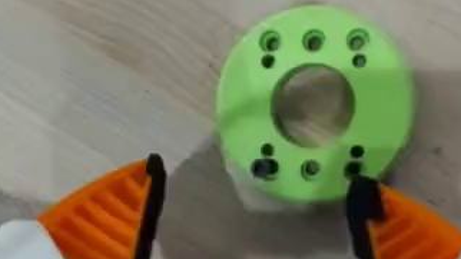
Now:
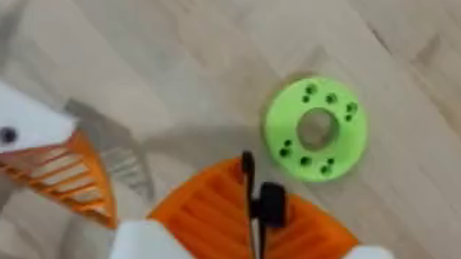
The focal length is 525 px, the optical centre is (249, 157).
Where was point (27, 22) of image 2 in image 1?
out of view
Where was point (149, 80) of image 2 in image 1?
[65, 118]
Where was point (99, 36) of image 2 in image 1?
out of view
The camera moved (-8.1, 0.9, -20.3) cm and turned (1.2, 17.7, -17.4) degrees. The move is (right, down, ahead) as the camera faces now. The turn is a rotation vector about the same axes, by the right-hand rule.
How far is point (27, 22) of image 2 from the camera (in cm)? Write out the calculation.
Same point in image 1: out of view, so can't triangulate
Estimated depth ~ 42.2 cm
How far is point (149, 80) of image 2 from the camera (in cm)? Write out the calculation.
Same point in image 1: (65, 118)
Lens distortion: small
Corrected for the turn = (65, 118) rotated by (-1.2, -17.7, 17.4) degrees = (-119, 33)
Disparity in x = -119 - 149 = -268 px
Pixels from centre = -119 - 249 = -368 px
Depth = (focal length * move right - pixels from centre * move ahead) / disparity = (525 * (-8.1) - (-368) * (-20.3)) / (-268) = (-4252.5 - 7470.4) / (-268) = -11722.9 / (-268) = 43.7 cm
